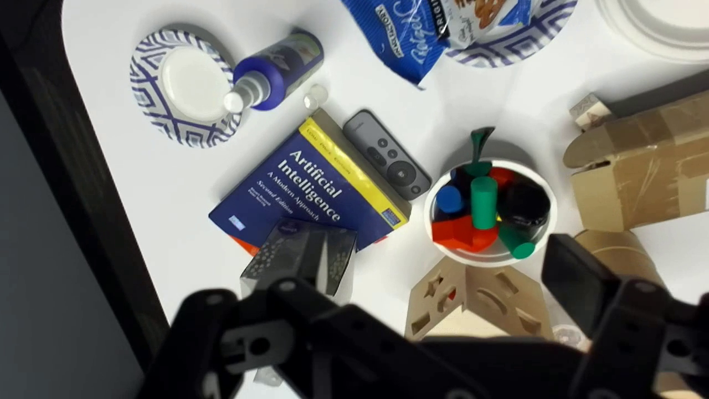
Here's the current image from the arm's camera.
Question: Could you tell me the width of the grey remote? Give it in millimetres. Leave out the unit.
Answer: 46

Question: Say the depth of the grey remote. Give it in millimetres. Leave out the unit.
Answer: 530

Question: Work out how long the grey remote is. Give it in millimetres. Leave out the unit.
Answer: 138

